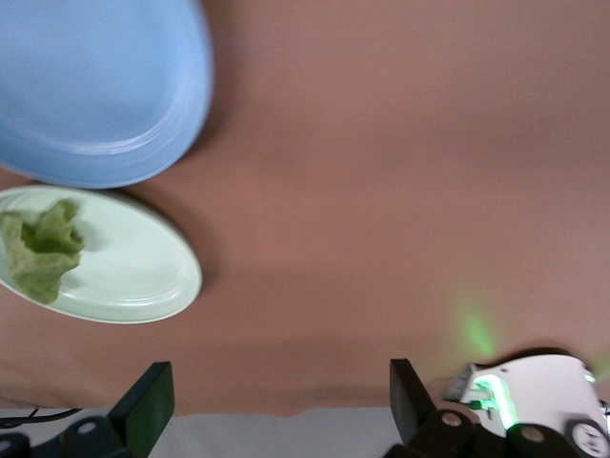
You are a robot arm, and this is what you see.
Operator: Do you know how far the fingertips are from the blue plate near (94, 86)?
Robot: 21.6 cm
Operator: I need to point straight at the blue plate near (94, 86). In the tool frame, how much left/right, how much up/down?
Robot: left 12.9 cm / up 14.5 cm
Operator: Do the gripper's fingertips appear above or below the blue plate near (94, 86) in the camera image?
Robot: below
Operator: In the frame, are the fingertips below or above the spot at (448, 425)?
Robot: above
